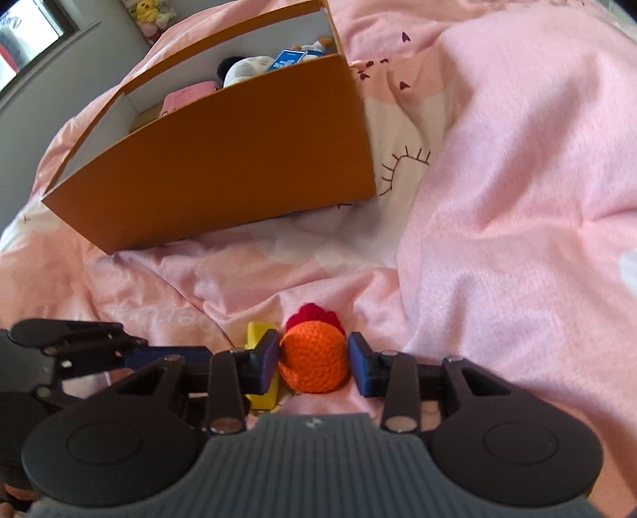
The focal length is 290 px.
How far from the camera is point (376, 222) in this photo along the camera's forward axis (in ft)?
0.711

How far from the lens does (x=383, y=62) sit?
26.2 cm

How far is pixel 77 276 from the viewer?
0.917ft

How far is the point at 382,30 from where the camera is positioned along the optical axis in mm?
275

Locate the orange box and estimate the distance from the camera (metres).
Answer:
(223, 159), 0.179 metres

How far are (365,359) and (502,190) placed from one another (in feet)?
0.345

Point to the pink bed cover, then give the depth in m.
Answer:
(498, 167), 0.120 m

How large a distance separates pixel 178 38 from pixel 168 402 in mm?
585

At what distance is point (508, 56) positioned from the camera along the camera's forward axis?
10.9 centimetres

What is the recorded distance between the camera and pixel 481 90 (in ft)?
0.412

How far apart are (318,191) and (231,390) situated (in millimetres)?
169

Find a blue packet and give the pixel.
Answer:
[289, 60]

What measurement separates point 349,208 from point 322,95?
102mm

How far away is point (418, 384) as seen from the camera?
7.4 cm

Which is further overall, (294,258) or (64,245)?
(64,245)

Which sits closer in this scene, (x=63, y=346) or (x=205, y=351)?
(x=63, y=346)

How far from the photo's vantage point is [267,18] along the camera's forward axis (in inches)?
9.54

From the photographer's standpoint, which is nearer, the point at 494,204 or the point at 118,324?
the point at 494,204

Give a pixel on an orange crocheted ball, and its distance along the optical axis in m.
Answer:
(313, 357), 0.123 m

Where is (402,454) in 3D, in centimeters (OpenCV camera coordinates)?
(1.7, 3.5, 4.7)

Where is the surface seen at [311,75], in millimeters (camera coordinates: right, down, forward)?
(-1, -99, 130)
